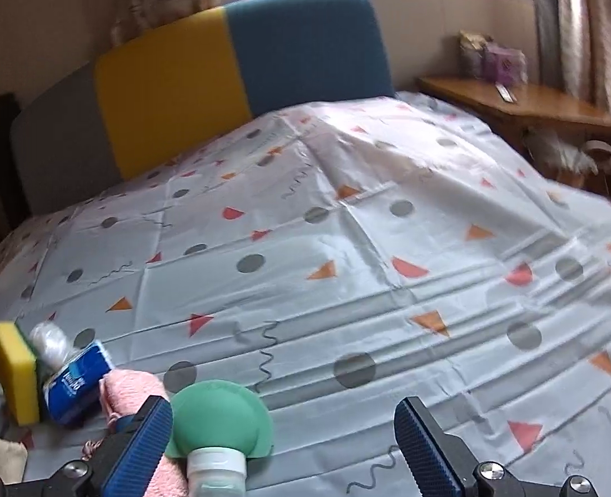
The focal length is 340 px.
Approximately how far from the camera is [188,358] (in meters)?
0.26

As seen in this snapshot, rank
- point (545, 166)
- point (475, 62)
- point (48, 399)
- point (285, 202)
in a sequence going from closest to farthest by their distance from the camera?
point (48, 399)
point (285, 202)
point (545, 166)
point (475, 62)

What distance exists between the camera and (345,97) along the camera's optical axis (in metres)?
0.80

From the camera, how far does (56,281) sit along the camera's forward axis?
424 millimetres

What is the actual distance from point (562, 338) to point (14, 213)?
1380 mm

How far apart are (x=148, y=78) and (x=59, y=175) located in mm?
384

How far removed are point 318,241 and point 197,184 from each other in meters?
0.32

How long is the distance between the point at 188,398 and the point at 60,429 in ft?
0.48

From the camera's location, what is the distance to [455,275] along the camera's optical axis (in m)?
0.29

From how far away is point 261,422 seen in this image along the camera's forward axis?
19.6 cm

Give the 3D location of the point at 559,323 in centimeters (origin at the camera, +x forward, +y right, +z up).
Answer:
(22.2, 21.3, -5.1)

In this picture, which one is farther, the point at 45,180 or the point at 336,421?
the point at 45,180

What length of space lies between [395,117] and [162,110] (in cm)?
57.3

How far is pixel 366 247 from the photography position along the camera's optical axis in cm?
33.8

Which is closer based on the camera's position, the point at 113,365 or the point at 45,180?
the point at 113,365

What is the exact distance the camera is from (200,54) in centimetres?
73.1

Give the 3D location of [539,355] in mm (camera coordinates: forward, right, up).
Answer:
(206, 180, -72)

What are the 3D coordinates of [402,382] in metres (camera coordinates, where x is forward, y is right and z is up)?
(0.216, 0.068, -0.090)

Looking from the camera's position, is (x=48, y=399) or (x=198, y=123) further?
(x=198, y=123)

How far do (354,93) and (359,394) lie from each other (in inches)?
30.35

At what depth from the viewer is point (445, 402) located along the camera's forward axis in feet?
0.65

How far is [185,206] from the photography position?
0.52 metres

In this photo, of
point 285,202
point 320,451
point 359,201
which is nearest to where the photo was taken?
point 320,451
